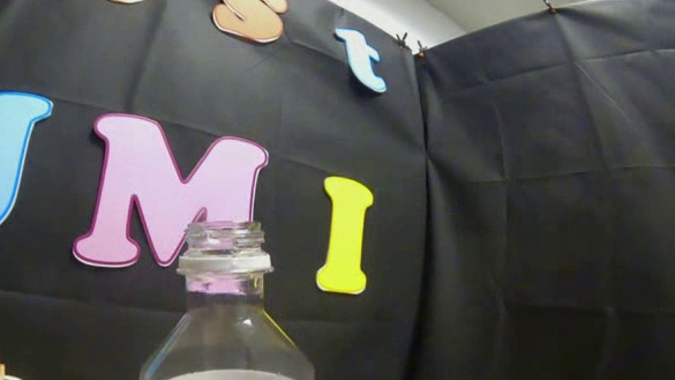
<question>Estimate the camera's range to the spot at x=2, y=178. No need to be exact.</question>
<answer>~41 centimetres</answer>
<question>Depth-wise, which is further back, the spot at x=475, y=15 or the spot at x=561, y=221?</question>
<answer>The spot at x=475, y=15</answer>
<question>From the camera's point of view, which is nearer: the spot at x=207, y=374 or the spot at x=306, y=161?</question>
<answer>The spot at x=207, y=374</answer>
